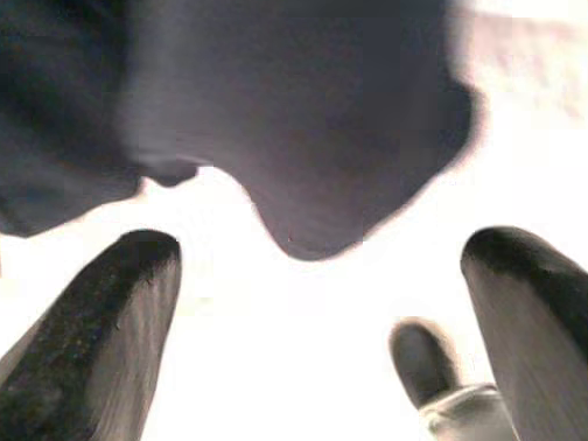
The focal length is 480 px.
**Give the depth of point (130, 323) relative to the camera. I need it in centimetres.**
Somewhere near 7.0 centimetres.

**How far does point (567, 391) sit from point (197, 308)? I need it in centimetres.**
Around 66.7 centimetres, point to point.

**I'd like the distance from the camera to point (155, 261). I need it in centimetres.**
Approximately 8.4 centimetres.

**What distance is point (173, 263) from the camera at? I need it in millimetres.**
About 95 millimetres from the camera.

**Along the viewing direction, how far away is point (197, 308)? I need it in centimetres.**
Point (197, 308) sits about 69.6 centimetres away.

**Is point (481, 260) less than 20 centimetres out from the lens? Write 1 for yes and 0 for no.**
1

